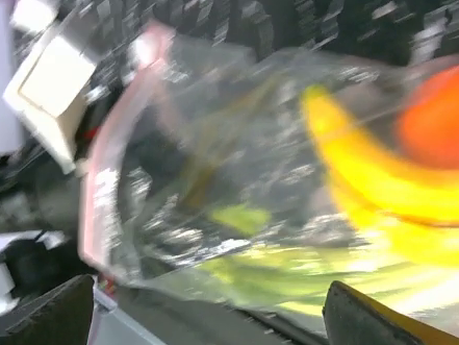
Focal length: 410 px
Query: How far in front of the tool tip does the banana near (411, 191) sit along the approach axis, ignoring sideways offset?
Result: 6.6 cm
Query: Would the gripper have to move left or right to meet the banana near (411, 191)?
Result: right
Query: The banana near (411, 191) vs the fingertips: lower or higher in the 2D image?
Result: higher
